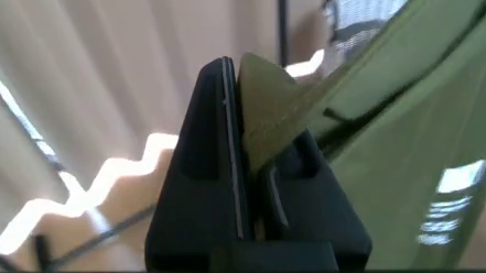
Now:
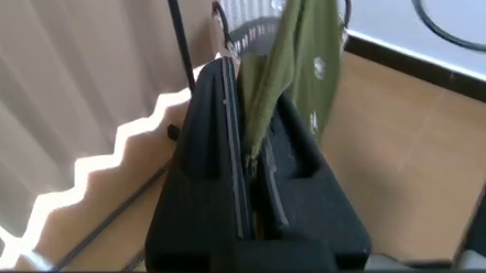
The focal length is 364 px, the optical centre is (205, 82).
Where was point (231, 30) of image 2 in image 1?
[340, 28]
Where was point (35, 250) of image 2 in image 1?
[98, 208]
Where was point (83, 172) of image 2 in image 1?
[155, 147]
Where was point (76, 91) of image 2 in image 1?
[163, 64]
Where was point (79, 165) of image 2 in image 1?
[152, 140]
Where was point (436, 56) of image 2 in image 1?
out of view
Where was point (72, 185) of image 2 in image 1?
[141, 157]
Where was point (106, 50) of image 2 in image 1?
[201, 26]
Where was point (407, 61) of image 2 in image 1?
out of view
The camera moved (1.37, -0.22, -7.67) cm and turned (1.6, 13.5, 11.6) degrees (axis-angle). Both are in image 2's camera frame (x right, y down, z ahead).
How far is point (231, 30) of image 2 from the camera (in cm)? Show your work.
Same point in image 1: (340, 28)
Lens distortion: small
With the camera's turn undone = (340, 28) rotated by (-1.6, -13.5, -11.6) degrees = (237, 25)
Shift in x = 237 - 231 = 6 px, too small to triangulate
Depth ≈ 115.5 cm
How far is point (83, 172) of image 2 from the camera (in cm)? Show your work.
Same point in image 1: (155, 147)
Lens distortion: small
With the camera's turn undone = (155, 147) rotated by (-1.6, -13.5, -11.6) degrees = (80, 180)
Shift in y = 180 - 172 = 8 px, too small to triangulate
Depth ≈ 117.9 cm
